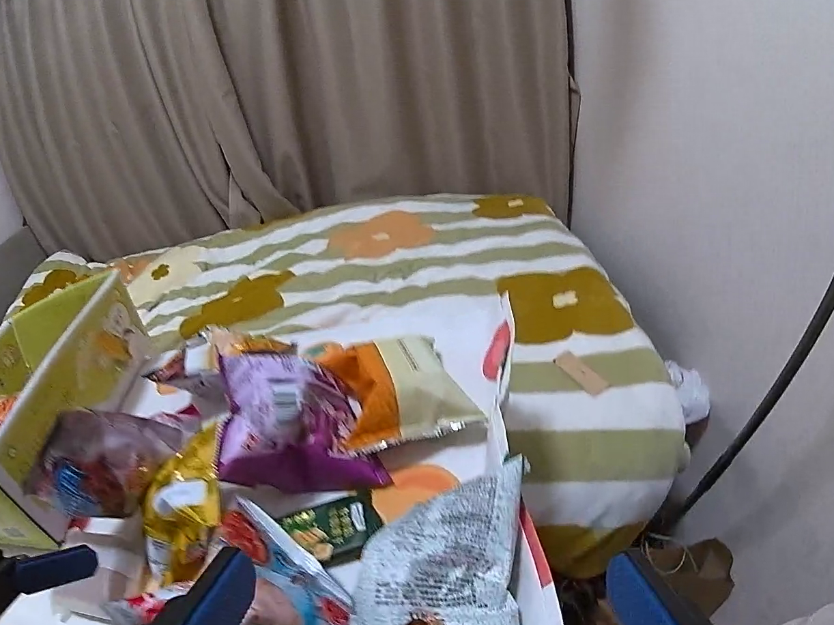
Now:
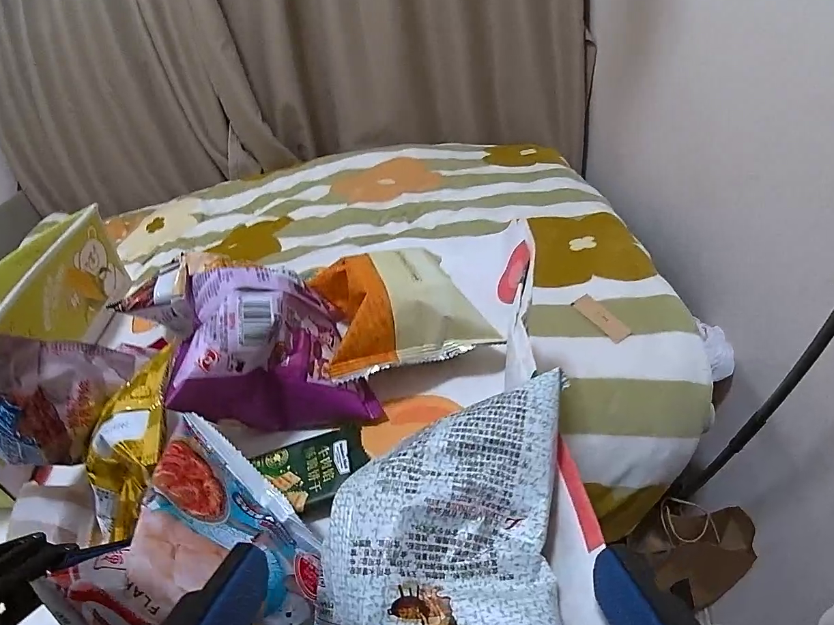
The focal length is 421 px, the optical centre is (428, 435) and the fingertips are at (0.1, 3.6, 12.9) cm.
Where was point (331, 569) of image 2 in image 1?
[362, 602]
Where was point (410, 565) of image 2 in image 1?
[417, 598]
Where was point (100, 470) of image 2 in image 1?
[157, 525]
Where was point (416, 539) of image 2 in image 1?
[420, 580]
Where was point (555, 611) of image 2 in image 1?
out of view
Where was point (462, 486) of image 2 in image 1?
[451, 545]
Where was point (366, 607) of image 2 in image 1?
out of view
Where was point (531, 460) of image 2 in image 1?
[499, 526]
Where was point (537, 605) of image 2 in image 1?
[503, 624]
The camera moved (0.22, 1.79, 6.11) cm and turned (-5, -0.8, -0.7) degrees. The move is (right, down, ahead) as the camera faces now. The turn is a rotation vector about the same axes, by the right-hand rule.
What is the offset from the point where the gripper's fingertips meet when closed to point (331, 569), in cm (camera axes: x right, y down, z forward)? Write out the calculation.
In image 1: (362, 602)
Lens distortion: small
Corrected for the turn = (362, 602) rotated by (5, 0.8, 0.7) degrees = (368, 560)
Disparity in x = 368 - 331 = 37 px
Pixels from centre = 368 - 428 = -60 px
Depth = (focal length * move right - pixels from centre * move ahead) / disparity = (421 * 0.22 - (-60) * 6.11) / 37 = (92.62 - (-366.6)) / 37 = 459.22 / 37 = 12.4 cm
Right of the camera ~ -3.0 cm
Down from the camera ~ 4.2 cm
From the fingertips = (right, down, depth) - fingertips = (-3.0, 4.2, 12.4) - (0.1, 3.6, 12.9) = (-3.1, 0.6, -0.5) cm
Would the fingertips close on that exact spot? maybe
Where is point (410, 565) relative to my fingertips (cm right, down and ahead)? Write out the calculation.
In image 1: (417, 598)
Lens distortion: small
Corrected for the turn = (417, 598) rotated by (5, 0.8, 0.7) degrees = (421, 557)
Disparity in x = 421 - 410 = 11 px
Pixels from centre = 421 - 428 = -7 px
Depth = (focal length * move right - pixels from centre * move ahead) / disparity = (421 * 0.22 - (-7) * 6.11) / 11 = (92.62 - (-42.77)) / 11 = 135.39 / 11 = 12.3 cm
Right of the camera ~ -0.5 cm
Down from the camera ~ 4.0 cm
From the fingertips = (right, down, depth) - fingertips = (-0.5, 4.0, 12.3) - (0.1, 3.6, 12.9) = (-0.6, 0.4, -0.6) cm
Would the fingertips close on that exact spot? yes
